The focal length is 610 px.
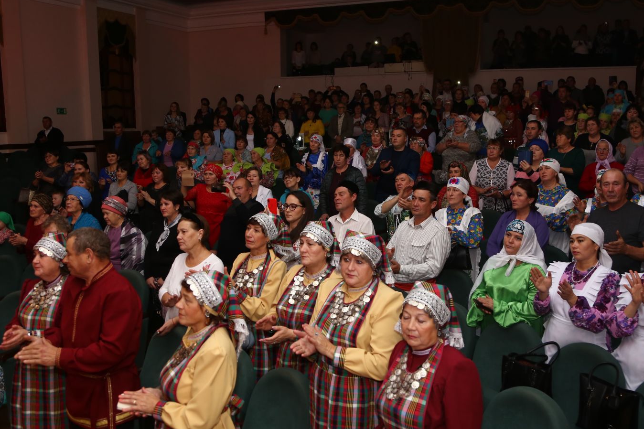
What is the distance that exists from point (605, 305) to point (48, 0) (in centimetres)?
1190

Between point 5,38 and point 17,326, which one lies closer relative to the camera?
point 17,326

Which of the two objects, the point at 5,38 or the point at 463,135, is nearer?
the point at 463,135

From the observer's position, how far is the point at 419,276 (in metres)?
3.79

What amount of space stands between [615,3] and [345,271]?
14379 mm

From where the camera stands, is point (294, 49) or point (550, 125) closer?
point (550, 125)

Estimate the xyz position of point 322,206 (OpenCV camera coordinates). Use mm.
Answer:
(7, -74, 5444)

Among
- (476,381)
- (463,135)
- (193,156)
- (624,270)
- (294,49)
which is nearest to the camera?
(476,381)

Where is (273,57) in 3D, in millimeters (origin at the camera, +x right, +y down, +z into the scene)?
(-1177, -3817, 14975)

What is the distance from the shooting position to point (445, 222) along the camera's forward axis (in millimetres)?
4391

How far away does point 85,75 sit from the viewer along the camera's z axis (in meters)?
12.6

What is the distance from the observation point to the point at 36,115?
38.2 feet

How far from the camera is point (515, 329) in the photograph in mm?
2945

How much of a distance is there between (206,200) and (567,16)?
1284 cm

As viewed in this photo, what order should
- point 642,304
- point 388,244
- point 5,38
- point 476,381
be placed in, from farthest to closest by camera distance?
point 5,38 > point 388,244 > point 642,304 > point 476,381

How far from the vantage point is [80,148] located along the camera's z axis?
12496 mm

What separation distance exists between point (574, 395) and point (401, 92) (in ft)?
35.7

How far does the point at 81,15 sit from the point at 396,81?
6.65 metres

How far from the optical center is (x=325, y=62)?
17191mm

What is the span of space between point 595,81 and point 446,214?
911 cm

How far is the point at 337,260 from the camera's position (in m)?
3.73

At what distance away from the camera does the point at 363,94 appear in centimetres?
1254

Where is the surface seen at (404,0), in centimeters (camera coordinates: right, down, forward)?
(181, -464, 1324)
